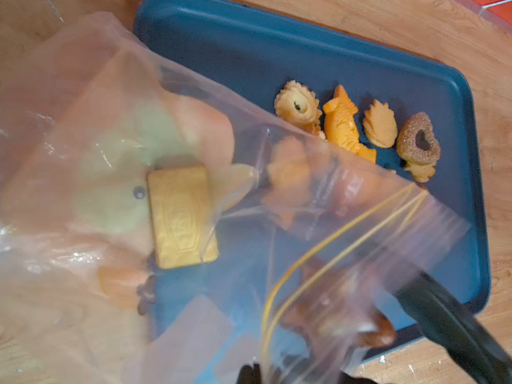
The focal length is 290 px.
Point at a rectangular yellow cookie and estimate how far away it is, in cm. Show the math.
Location: (183, 215)
Edges: (150, 220), (212, 213)
Span in the image = sqrt((212 - 150)**2 + (220 - 213)**2) = 62 px
Physical span ~ 3.9 cm
Depth = focal length * physical span / span in the image = 290 * 3.9 / 62 = 18.2 cm
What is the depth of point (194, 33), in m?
0.209
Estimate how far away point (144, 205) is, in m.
0.182
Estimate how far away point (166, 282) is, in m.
0.190
